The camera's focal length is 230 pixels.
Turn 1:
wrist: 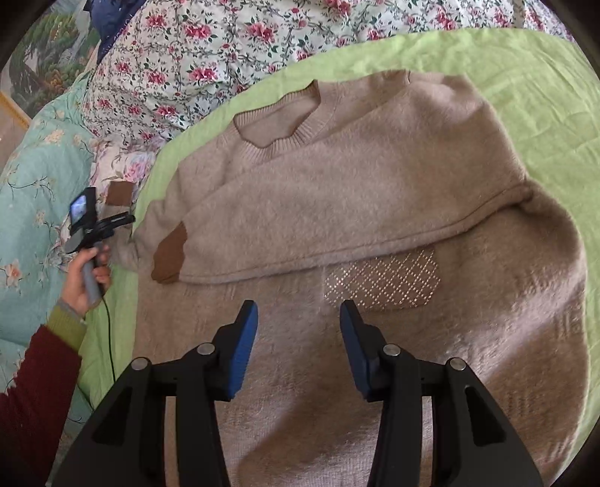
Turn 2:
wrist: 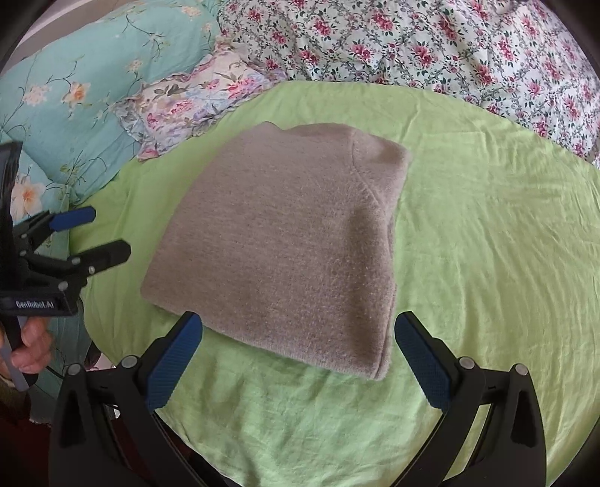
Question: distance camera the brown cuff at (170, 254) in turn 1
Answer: Roughly 0.288 m

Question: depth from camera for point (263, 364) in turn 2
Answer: Roughly 0.164 m

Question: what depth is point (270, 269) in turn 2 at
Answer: Roughly 0.177 m

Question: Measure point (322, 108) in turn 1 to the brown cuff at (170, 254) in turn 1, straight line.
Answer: Roughly 0.278 m

